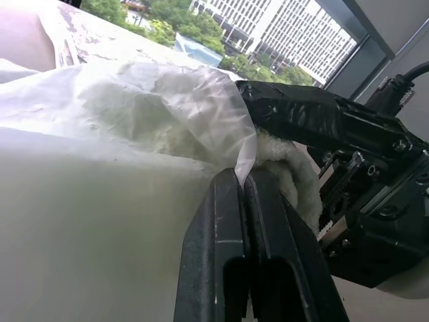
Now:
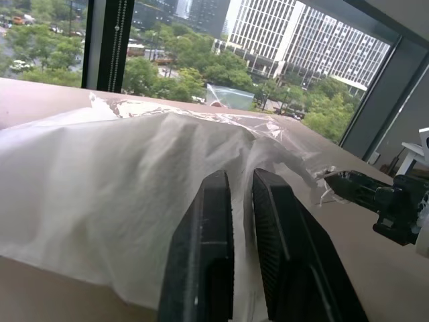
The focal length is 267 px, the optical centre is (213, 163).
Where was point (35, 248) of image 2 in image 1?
out of view
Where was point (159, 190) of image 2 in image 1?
moved
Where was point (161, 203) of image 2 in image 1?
moved
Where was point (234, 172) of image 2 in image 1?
moved
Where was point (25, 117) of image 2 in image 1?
out of view
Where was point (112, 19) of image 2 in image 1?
out of view
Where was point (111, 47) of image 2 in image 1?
out of view
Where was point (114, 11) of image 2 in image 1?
out of view
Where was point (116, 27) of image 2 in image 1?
out of view
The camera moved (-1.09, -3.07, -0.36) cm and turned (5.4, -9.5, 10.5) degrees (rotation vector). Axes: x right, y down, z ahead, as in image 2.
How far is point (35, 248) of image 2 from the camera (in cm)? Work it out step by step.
In image 1: out of view, so can't triangulate
Depth ≈ 13.2 cm
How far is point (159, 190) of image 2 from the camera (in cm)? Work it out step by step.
In image 1: it moved, so can't triangulate
Depth ≈ 11.3 cm
